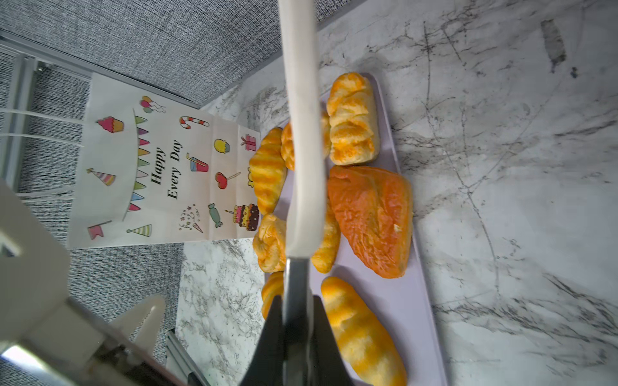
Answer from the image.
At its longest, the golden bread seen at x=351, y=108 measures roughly 4.2 inches.
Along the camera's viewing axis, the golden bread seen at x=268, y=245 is 14.0 inches out.
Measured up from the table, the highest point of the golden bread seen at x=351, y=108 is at 2.0 inches.
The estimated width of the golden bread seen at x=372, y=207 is 3.1 inches.
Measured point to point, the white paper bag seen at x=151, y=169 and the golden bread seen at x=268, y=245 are 8.0 inches apart.
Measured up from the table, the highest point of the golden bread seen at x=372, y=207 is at 2.1 inches.
